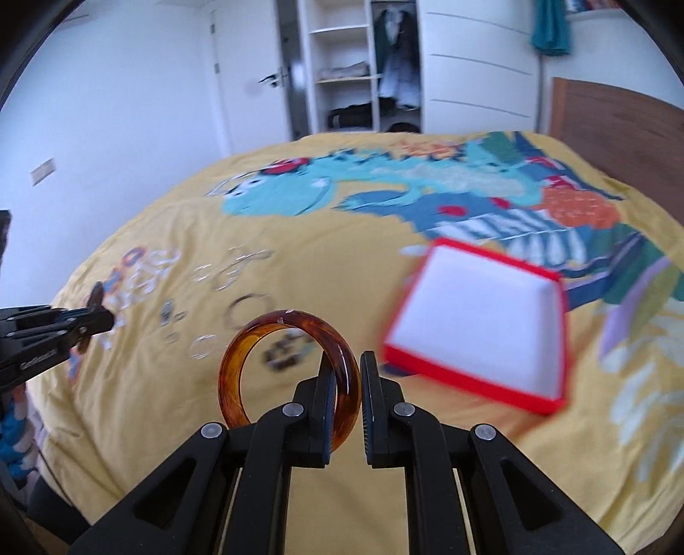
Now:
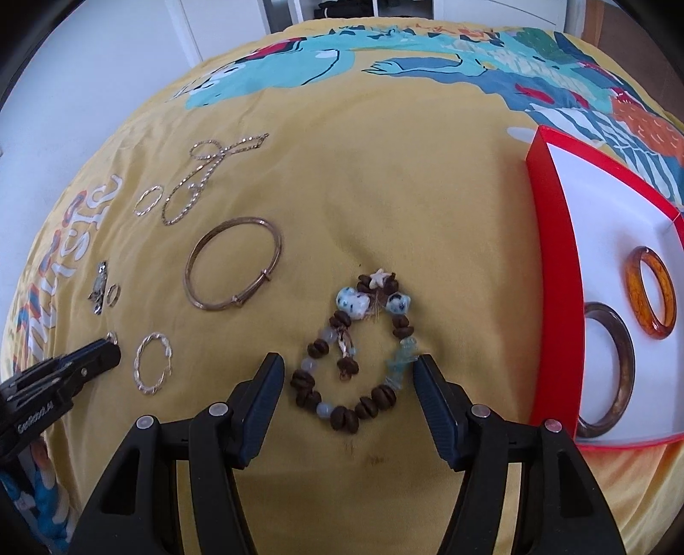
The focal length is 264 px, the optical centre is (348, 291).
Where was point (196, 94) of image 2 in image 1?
[230, 200]
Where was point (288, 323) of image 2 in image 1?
[268, 335]
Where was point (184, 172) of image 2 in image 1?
[225, 262]
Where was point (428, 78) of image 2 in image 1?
[371, 214]
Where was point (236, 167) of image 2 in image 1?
[255, 268]
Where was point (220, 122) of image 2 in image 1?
[247, 234]
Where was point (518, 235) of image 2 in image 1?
[376, 306]
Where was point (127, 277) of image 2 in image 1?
[190, 311]
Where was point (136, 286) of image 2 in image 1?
[196, 315]
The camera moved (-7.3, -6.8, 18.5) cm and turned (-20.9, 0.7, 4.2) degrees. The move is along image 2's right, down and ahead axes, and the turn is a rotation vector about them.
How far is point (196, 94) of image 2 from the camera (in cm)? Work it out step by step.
Same point in image 1: (230, 200)
Lens distortion: too large to triangulate
Estimated depth: about 33.3 cm
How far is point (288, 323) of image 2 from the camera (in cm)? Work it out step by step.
Same point in image 1: (268, 335)
Lens distortion: small
Corrected for the turn = (268, 335) rotated by (20.9, -0.7, -4.2) degrees = (264, 244)
Parallax in y = 244 - 323 = -79 px
Pixels from centre = 244 - 291 = -47 px
Depth = (focal length * move down - pixels from centre * move ahead) / parallax = (264 * (-6.8) - (-47) * 18.5) / (-79) = (-1795.2 - (-869.5)) / (-79) = -925.7 / (-79) = 11.7 cm
